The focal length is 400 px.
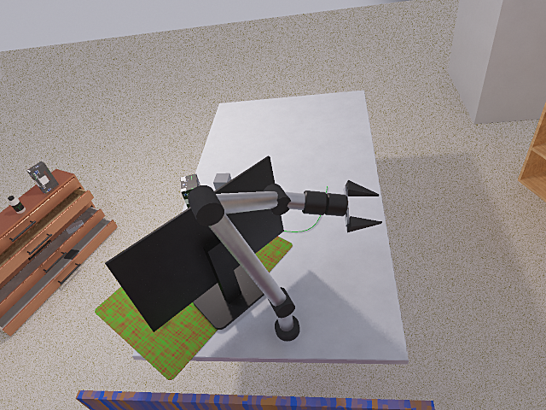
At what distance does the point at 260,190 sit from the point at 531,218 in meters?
1.815

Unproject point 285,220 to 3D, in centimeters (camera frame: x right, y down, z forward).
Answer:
(4.8, 6.2, 155.4)

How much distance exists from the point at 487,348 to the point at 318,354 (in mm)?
1031

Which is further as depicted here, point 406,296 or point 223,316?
point 406,296

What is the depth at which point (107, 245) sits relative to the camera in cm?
256.9

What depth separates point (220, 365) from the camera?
1877 mm

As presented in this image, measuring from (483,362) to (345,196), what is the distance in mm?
1219

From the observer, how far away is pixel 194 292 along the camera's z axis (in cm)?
119.9

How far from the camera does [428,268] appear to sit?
2.090m

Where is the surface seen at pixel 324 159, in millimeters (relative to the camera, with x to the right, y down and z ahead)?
(233, -206, 1795)

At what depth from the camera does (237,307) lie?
128.7 centimetres

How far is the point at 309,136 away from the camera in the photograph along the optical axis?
1942 millimetres

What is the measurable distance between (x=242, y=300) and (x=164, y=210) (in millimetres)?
1592

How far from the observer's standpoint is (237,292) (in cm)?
130.4

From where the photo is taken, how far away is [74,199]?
2540 mm

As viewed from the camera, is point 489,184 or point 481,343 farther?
point 489,184

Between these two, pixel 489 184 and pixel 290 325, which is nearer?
pixel 290 325
